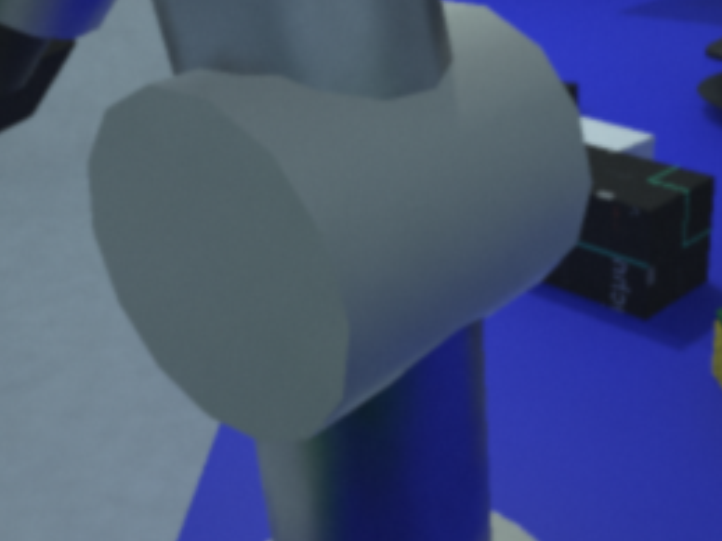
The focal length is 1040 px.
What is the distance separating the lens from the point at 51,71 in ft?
1.694

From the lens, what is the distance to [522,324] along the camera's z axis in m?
0.606

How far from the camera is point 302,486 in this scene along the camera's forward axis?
308 millimetres

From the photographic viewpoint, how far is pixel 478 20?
30.0cm

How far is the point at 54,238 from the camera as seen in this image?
8.642ft

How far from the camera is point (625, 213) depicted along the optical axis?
0.579 m

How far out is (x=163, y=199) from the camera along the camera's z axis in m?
0.269

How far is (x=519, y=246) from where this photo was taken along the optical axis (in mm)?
286
